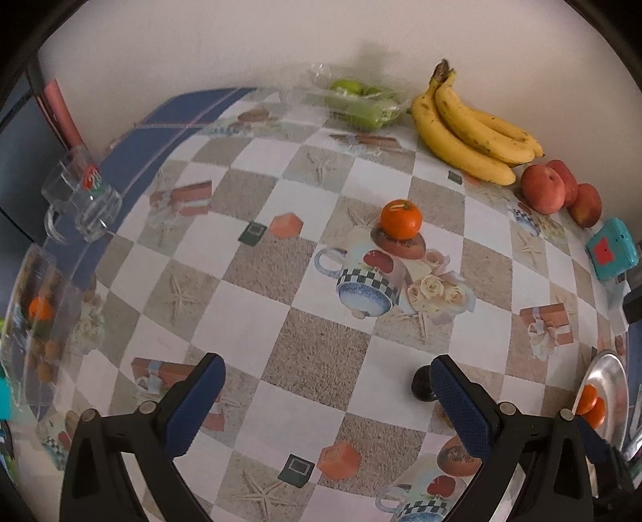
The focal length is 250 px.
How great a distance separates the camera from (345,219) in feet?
0.74

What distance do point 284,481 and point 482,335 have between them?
202 mm

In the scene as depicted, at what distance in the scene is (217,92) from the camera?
0.37 meters

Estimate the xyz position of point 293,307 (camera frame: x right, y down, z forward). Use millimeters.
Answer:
(-25, 20, 193)

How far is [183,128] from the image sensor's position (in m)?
0.31

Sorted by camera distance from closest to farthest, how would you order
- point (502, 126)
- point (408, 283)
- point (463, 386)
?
1. point (463, 386)
2. point (408, 283)
3. point (502, 126)

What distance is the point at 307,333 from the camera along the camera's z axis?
186 millimetres

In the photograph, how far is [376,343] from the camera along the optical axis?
7.19 inches

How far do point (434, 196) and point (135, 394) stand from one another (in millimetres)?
359

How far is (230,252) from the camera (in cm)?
21.2

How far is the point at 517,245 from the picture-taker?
0.22 meters

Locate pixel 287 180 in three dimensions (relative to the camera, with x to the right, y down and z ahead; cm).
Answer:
(-3.9, -10.8, 24.4)

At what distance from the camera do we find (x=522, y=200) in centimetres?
25.4

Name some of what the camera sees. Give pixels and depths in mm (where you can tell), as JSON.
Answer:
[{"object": "dark plum", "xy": [421, 384], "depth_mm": 153}, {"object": "orange", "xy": [401, 219], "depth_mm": 196}, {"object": "glass mug", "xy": [78, 199]}]

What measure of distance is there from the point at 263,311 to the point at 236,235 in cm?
8.1

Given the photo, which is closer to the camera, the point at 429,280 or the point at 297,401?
the point at 297,401

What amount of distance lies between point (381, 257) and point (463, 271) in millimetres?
83

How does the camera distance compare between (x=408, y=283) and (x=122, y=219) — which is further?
(x=122, y=219)
